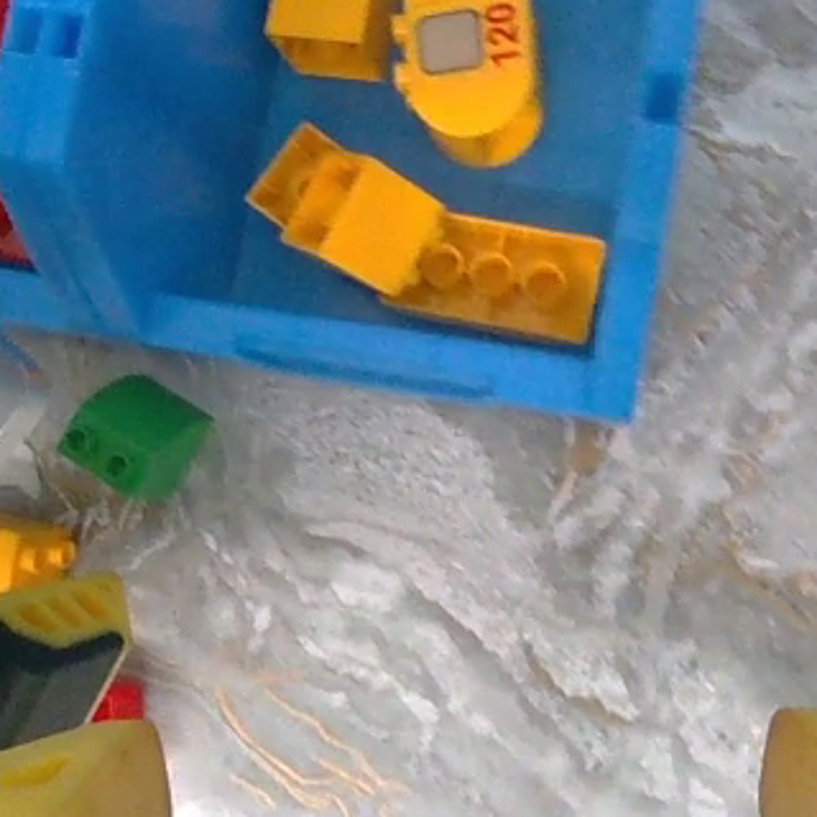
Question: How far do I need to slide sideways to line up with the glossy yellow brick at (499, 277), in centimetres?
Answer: right: 1.3cm

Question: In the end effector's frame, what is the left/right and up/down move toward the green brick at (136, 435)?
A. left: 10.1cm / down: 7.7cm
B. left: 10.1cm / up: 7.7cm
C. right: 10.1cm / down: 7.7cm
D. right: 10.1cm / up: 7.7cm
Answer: A

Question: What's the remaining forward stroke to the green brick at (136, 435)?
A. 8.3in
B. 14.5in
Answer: A

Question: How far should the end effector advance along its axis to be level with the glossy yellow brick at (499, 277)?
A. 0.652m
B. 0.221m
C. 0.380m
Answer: B

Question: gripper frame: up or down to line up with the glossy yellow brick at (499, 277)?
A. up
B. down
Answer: B

